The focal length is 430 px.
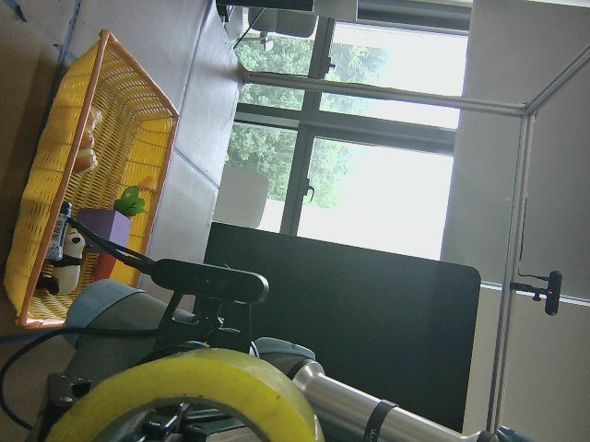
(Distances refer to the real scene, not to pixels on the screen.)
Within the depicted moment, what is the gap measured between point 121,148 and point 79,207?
0.143 m

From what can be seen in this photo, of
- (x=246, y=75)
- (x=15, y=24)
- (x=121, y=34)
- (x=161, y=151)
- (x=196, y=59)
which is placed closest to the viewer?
(x=15, y=24)

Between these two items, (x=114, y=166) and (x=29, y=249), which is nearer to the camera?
(x=29, y=249)

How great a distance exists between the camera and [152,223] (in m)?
0.800

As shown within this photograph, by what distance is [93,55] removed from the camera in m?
0.566

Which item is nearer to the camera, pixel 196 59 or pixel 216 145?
pixel 196 59

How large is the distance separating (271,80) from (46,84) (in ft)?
2.976

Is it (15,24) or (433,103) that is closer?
(15,24)

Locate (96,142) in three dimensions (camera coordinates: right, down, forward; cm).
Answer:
(-31.4, -12.8, 67.6)

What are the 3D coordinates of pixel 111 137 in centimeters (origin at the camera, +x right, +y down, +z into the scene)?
(-31.0, -14.4, 72.0)

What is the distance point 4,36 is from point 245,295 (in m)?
0.427

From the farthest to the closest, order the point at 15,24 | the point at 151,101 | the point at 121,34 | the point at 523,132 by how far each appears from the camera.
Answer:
the point at 523,132 > the point at 151,101 > the point at 121,34 > the point at 15,24

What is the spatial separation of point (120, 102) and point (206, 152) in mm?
488

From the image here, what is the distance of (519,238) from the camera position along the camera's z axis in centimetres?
122.1

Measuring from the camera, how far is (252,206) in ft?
8.160

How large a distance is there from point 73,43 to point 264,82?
0.852 metres

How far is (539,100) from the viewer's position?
1.215 meters

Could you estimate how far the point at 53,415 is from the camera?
0.816 feet

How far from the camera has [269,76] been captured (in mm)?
1391

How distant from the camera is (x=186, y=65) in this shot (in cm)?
99.4

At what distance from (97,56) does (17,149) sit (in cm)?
15.7

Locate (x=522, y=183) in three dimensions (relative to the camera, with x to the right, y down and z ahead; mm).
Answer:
(661, -116, 1249)

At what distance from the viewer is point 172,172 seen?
1016 millimetres
